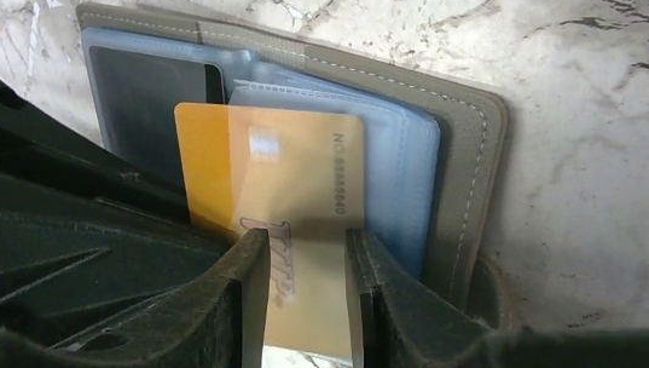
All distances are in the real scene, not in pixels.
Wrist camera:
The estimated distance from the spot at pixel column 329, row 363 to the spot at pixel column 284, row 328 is 3.6 cm.
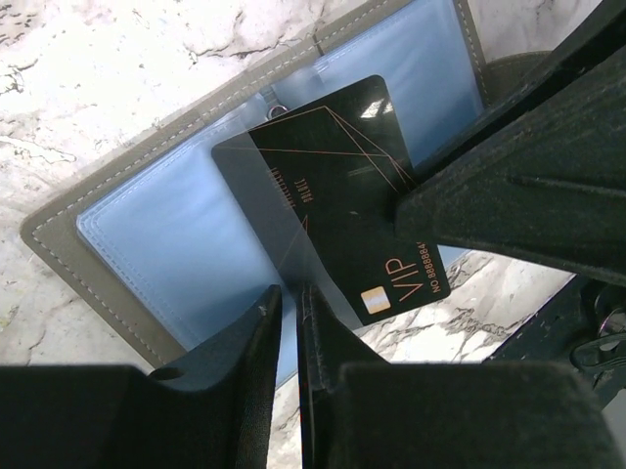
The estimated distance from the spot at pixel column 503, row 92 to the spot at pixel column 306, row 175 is 9.5 cm.
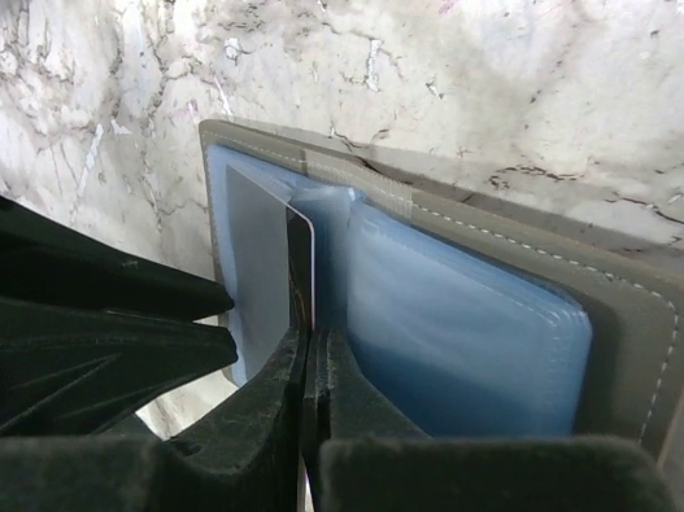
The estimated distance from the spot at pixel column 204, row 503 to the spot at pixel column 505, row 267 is 8.1 cm.
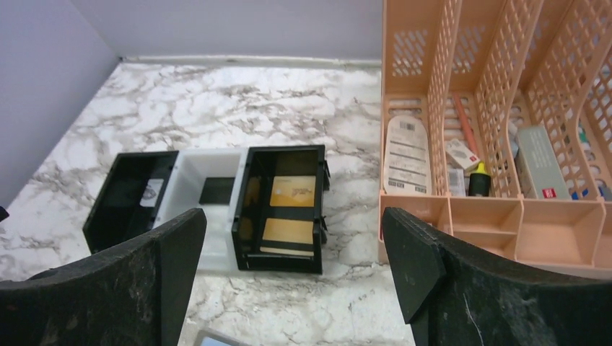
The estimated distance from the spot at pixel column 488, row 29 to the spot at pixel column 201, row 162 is 48.8 cm.
